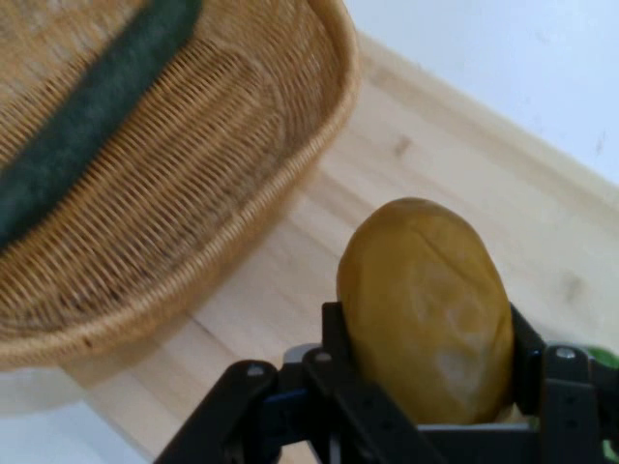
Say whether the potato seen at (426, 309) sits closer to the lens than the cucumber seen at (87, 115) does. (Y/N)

Y

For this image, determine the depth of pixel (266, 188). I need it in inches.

12.5 inches

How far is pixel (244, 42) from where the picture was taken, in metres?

0.462 metres

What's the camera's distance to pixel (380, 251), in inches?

6.4 inches

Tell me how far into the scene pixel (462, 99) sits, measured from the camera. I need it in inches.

18.6 inches

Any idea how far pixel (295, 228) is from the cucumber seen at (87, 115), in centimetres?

14.7 centimetres

